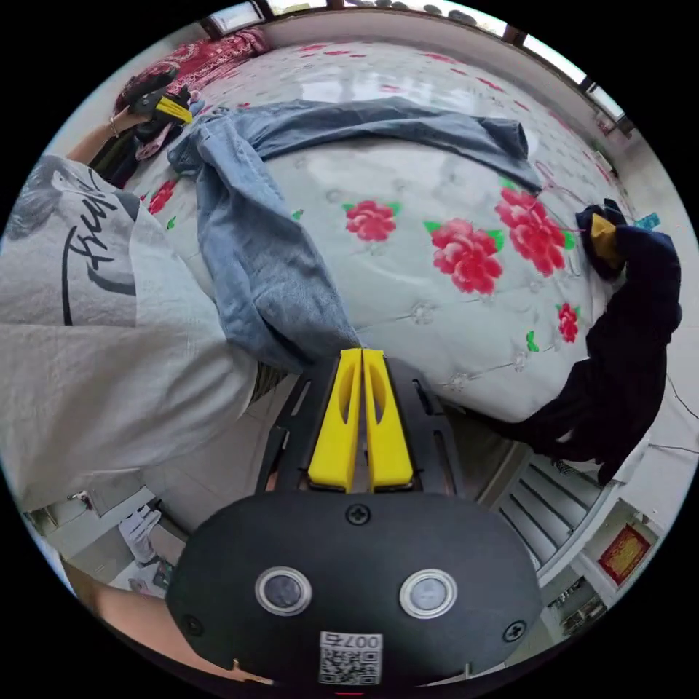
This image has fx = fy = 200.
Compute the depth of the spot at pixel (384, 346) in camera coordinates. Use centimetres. 25.9 cm.
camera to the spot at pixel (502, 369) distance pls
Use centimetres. 25.1 cm.
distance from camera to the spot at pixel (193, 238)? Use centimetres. 26.9 cm.
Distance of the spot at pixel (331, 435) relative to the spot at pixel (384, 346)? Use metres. 0.198 m.
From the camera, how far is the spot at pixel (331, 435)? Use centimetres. 7.2 cm.
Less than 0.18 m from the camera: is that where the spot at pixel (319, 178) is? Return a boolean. False
